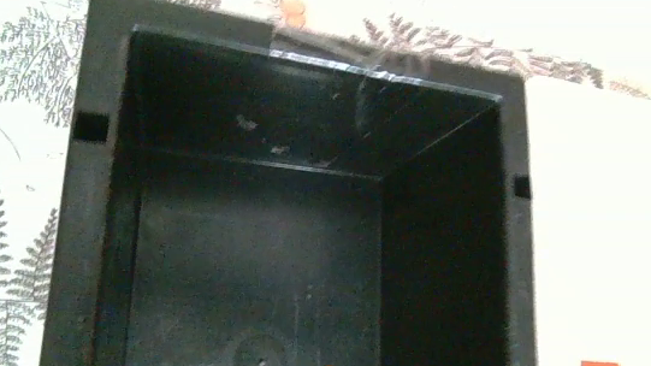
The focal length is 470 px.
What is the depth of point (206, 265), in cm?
17.7
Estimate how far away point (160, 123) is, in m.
0.15
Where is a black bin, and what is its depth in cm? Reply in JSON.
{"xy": [280, 214], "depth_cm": 18.9}
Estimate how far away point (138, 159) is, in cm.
15.4
